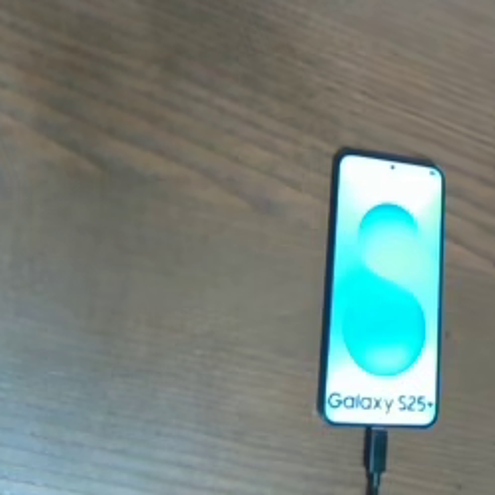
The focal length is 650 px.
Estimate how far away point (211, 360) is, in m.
0.352
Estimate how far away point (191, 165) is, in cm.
36.8
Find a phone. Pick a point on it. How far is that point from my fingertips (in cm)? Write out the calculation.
Where the fingertips would meet: at (237, 386), depth ≈ 9.5 cm
Phone: at (382, 305), depth ≈ 38.4 cm
Ahead = object depth − fingertip depth = 38.4 − 9.5 = 28.9 cm
Right of the fingertips ≈ 8.3 cm
Down from the fingertips ≈ 5.4 cm
Total distance = √(ahead² + right² + down²) = √(28.9² + 8.3² + 5.4²) = 30.5 cm
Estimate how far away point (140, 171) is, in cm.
35.8
